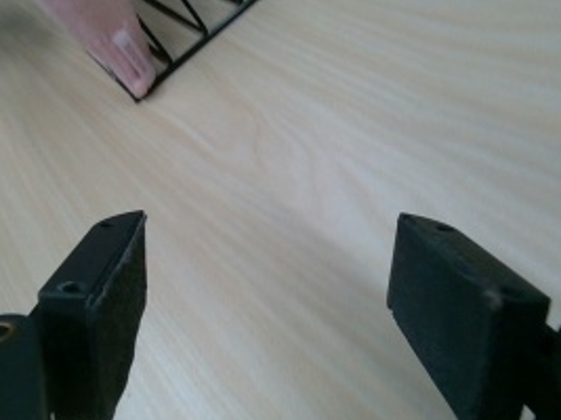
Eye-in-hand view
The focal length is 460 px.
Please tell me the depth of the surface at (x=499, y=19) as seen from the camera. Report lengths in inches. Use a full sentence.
From where the picture was taken, the surface at (x=499, y=19) is about 9.1 inches away.

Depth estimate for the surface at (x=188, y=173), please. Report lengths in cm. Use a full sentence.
The camera is separated from the surface at (x=188, y=173) by 24.1 centimetres.

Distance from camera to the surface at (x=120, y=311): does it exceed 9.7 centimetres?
No.

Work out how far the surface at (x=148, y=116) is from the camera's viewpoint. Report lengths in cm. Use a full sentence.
From the viewpoint of this photo, the surface at (x=148, y=116) is 27.5 centimetres away.

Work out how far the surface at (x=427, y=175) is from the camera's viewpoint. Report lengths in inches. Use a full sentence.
Along the camera's viewing axis, the surface at (x=427, y=175) is 7.9 inches out.

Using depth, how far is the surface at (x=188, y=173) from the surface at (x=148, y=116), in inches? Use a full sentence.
The actual distance between the surface at (x=188, y=173) and the surface at (x=148, y=116) is close to 2.4 inches.

